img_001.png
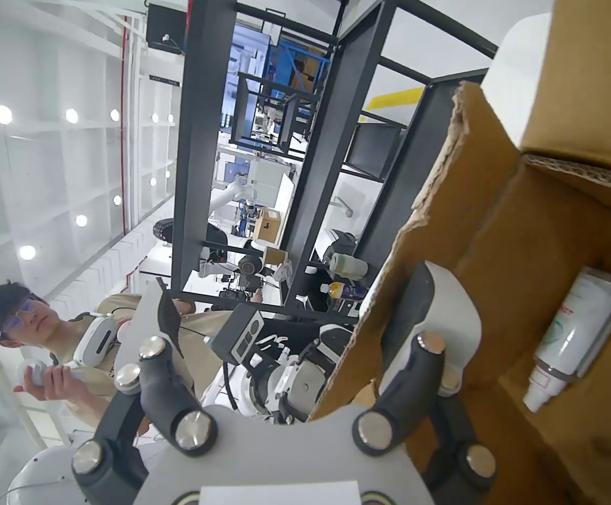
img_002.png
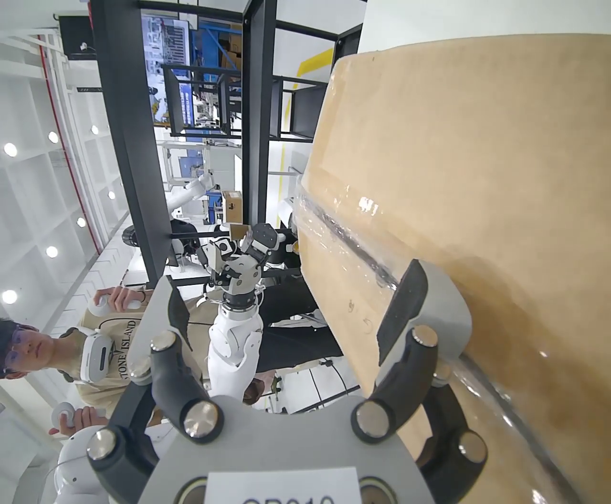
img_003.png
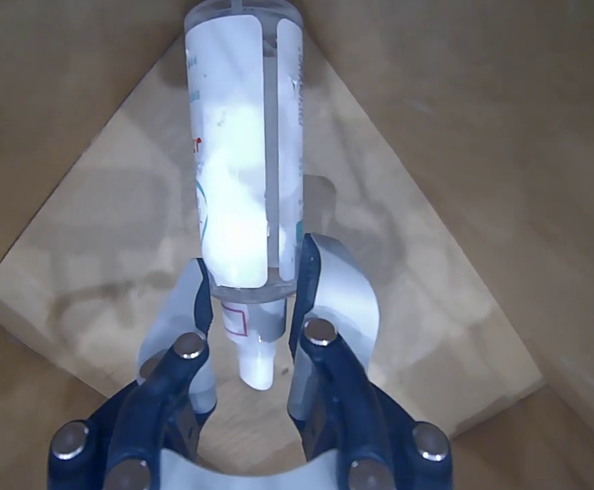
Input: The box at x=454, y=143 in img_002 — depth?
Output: approx. 10.7 cm
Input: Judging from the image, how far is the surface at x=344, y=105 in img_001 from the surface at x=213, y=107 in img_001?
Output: approx. 33.7 cm
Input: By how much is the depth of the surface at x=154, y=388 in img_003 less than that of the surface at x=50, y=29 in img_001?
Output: 240.2 cm
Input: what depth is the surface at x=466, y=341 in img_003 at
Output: approx. 20.2 cm
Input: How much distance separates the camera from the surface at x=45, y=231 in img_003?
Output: approx. 17.2 cm
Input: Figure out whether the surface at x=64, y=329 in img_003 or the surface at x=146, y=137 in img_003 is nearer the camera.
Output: the surface at x=146, y=137 in img_003
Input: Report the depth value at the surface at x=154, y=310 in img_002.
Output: approx. 9.2 cm
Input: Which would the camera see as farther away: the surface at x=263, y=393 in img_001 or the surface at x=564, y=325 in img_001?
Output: the surface at x=263, y=393 in img_001
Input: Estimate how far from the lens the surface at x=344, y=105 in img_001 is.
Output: approx. 53.8 cm
